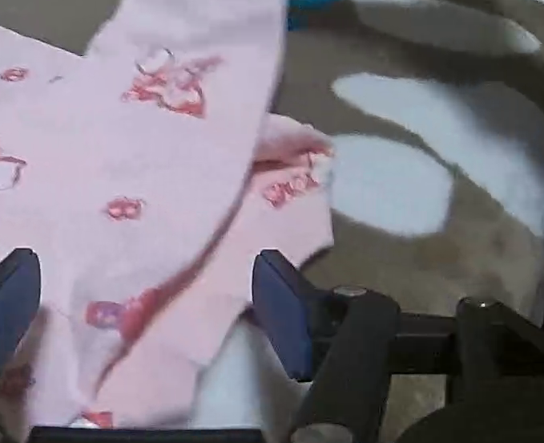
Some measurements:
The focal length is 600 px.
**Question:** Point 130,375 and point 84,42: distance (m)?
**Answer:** 0.219 metres

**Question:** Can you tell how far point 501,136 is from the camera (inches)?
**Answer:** 10.5 inches

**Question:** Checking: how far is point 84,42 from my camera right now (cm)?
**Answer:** 30.9 centimetres

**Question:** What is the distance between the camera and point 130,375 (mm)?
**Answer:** 155 millimetres

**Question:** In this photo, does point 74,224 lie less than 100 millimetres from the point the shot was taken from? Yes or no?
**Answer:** no

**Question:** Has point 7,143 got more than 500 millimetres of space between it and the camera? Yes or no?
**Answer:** no

